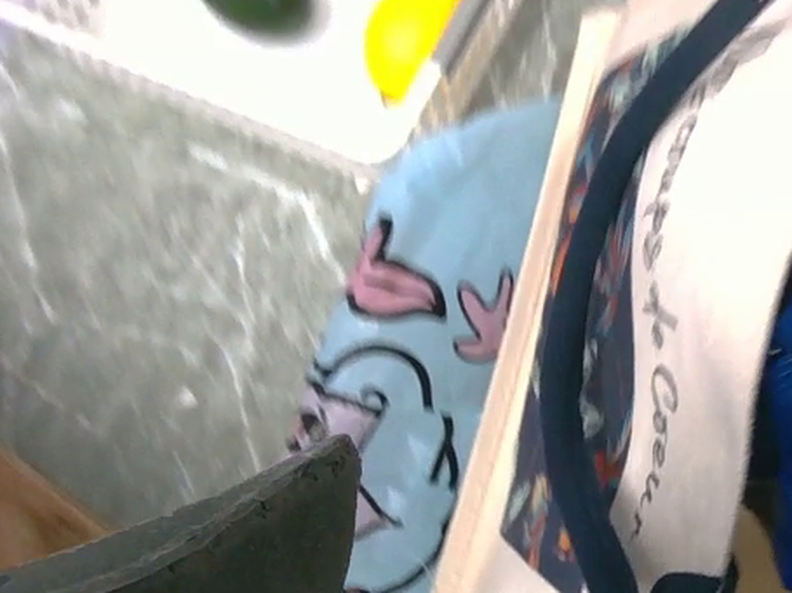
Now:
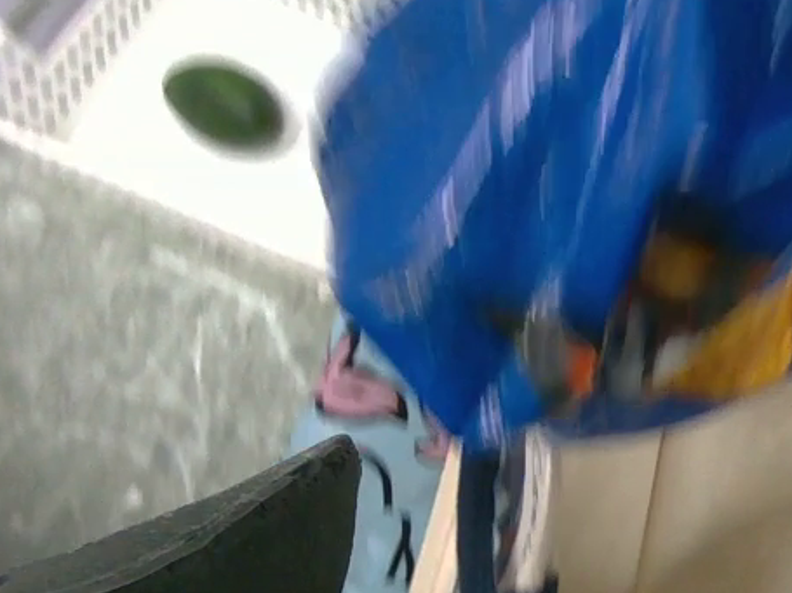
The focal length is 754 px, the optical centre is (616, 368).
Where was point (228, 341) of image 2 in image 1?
[269, 239]
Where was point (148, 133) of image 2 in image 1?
[178, 20]
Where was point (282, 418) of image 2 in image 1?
[324, 317]
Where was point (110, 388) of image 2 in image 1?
[159, 290]
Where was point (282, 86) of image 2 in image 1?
out of view
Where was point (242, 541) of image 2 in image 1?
on the gripper
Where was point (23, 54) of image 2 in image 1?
out of view
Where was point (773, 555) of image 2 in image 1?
out of view
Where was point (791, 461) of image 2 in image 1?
out of view
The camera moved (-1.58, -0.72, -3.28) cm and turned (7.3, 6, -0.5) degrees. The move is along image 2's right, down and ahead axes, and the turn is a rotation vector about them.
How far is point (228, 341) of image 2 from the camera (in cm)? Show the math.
Same point in image 1: (269, 239)
Lens distortion: small
With the camera's turn undone = (269, 239) rotated by (-7.3, -6, 0.5) degrees = (175, 328)
Parallax in x = 175 − 228 = -53 px
Pixels from centre = 175 − 616 = -441 px
Depth = (focal length × move right − pixels from centre × move ahead) ÷ parallax = (754 × (-1.58) − (-441) × (-3.28)) ÷ (-53) = (-1191.32 − 1446.48) ÷ (-53) = -2637.8 ÷ (-53) = 49.8 cm
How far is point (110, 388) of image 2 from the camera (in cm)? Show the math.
Same point in image 1: (159, 290)
Lens distortion: small
With the camera's turn undone = (159, 290) rotated by (-7.3, -6, 0.5) degrees = (47, 380)
Parallax in x = 47 − 110 = -63 px
Pixels from centre = 47 − 616 = -569 px
Depth = (focal length × move right − pixels from centre × move ahead) ÷ parallax = (754 × (-1.58) − (-569) × (-3.28)) ÷ (-63) = (-1191.32 − 1866.32) ÷ (-63) = -3057.64 ÷ (-63) = 48.5 cm
